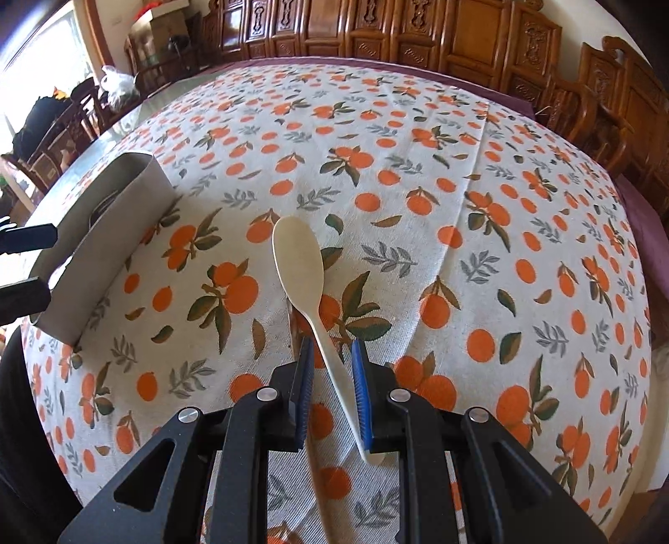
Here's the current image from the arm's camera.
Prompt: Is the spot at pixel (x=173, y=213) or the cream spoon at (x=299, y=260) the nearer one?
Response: the cream spoon at (x=299, y=260)

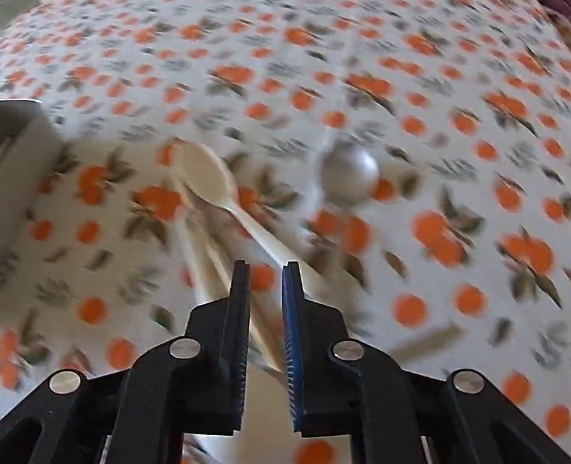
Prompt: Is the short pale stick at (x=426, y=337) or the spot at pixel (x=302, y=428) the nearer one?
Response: the spot at pixel (x=302, y=428)

